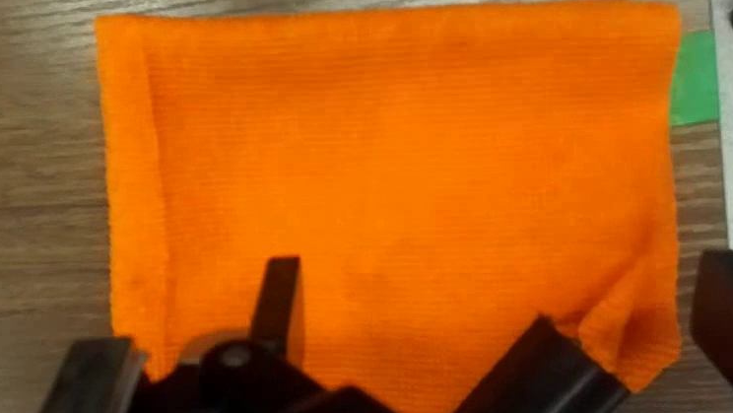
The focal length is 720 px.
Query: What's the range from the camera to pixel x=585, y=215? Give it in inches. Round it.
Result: Somewhere near 8 in.
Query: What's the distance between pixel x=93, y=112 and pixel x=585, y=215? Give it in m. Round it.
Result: About 0.15 m.
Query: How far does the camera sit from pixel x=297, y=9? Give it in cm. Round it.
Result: About 21 cm.
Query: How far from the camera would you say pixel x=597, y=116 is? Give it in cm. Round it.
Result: The depth is 20 cm.
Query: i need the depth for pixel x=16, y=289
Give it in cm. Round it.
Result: Its depth is about 22 cm.
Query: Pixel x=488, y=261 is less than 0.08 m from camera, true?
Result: nope
